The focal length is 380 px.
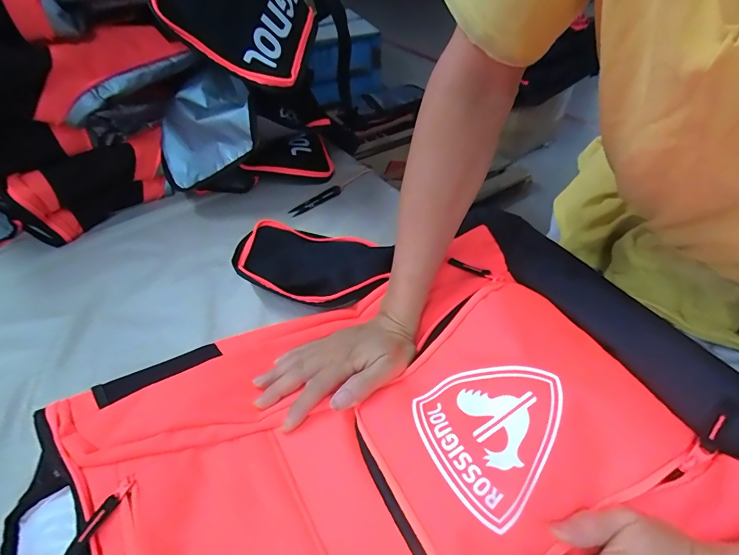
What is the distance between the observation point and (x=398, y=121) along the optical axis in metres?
1.918

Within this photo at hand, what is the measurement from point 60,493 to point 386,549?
0.897ft

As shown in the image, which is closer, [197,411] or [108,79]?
[197,411]

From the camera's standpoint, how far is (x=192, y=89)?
583mm

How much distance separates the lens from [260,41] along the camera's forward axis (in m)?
0.505

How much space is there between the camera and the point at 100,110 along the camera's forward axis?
538mm

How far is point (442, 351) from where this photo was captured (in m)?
0.391

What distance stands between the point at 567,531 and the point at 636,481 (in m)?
0.077

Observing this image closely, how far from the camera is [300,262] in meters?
0.537

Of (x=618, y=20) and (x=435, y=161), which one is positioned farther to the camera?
(x=435, y=161)

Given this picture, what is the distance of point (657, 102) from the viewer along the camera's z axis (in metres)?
0.247

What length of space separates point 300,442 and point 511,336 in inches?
9.12

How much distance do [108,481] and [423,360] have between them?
0.966ft

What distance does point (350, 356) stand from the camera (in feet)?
1.262

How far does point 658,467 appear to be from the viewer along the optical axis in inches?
12.37

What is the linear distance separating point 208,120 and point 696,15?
53.7 cm

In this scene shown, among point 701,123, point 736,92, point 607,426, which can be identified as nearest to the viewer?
point 736,92

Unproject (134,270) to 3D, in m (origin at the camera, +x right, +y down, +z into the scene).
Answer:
(-0.339, -0.009, 0.553)

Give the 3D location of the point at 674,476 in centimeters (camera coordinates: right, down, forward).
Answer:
(24.5, 16.0, 30.8)

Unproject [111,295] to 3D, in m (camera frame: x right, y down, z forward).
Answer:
(-0.349, 0.024, 0.517)

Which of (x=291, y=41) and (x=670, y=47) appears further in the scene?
(x=291, y=41)

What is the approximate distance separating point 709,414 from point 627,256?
0.651 feet

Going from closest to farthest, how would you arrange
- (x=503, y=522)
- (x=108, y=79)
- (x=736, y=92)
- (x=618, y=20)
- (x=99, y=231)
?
(x=736, y=92), (x=618, y=20), (x=503, y=522), (x=108, y=79), (x=99, y=231)
